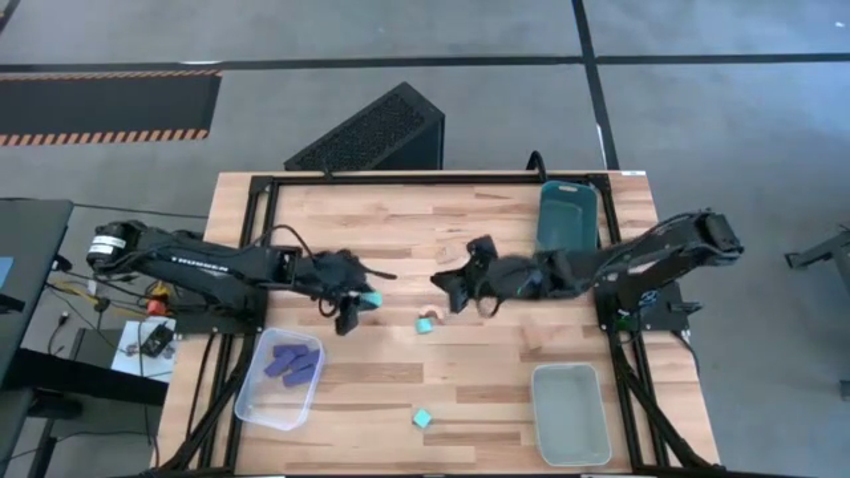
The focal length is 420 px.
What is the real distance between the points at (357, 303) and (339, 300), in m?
0.038
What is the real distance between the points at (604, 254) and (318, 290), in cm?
51.9
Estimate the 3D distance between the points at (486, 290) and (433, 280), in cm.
11.0
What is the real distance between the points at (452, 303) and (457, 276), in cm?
4.6
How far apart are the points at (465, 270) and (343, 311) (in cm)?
25.2
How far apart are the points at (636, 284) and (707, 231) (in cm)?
22.5
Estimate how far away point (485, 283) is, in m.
0.739
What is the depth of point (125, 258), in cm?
67.3
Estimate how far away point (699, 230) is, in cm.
69.3
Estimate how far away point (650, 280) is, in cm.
83.9
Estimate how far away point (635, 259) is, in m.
0.658
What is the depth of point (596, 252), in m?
0.682
